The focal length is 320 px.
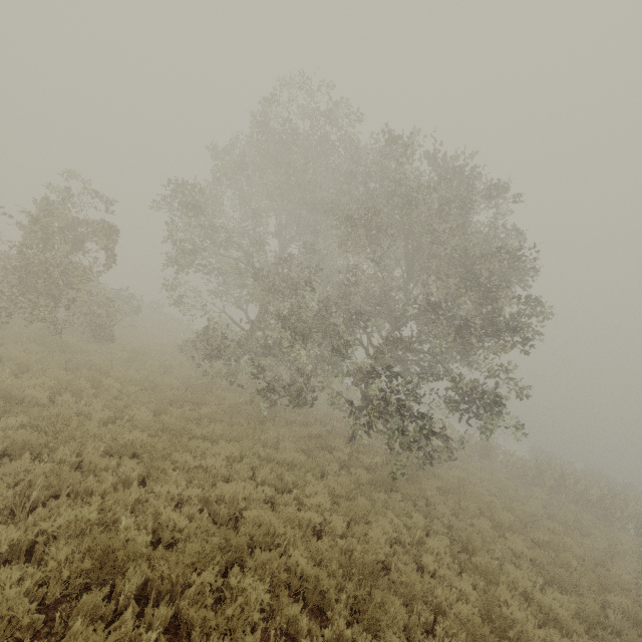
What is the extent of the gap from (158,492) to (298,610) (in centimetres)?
320

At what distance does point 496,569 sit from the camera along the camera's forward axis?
7930 millimetres

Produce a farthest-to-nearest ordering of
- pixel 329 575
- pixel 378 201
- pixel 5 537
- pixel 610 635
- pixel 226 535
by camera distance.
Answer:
pixel 378 201, pixel 610 635, pixel 329 575, pixel 226 535, pixel 5 537

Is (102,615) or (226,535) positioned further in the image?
(226,535)

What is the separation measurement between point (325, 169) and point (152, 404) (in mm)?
12671

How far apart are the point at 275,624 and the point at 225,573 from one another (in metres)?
1.11

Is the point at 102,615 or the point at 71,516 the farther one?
the point at 71,516

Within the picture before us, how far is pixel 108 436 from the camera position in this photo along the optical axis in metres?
7.29

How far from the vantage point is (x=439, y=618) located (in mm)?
5398

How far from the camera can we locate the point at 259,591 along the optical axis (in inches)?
168

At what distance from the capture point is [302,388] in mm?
12781

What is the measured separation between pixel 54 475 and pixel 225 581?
3.69 metres

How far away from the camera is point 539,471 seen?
20547 mm

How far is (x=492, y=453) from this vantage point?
22281mm

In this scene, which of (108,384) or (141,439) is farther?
(108,384)

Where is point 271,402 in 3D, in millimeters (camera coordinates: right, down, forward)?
(-1929, 3176, 12469)

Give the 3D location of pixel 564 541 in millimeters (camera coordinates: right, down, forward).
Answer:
(8271, 7486, 10914)

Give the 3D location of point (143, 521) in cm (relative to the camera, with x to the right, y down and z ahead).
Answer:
(-285, 322, 517)

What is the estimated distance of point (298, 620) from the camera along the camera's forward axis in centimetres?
454

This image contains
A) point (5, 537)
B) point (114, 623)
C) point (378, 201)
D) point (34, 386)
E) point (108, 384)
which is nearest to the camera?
point (114, 623)

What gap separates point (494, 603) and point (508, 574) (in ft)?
5.79

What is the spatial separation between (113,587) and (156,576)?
0.60 m

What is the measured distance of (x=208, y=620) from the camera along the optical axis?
4.10 m
